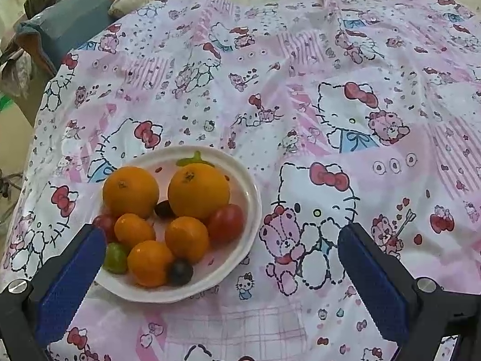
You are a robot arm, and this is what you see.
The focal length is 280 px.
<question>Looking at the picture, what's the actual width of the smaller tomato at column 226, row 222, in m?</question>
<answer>0.037 m</answer>
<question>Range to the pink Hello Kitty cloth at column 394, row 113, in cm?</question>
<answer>31.6 cm</answer>
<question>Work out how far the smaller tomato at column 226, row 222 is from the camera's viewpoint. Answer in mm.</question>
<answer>250 mm</answer>
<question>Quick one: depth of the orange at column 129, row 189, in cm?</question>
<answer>27.8 cm</answer>
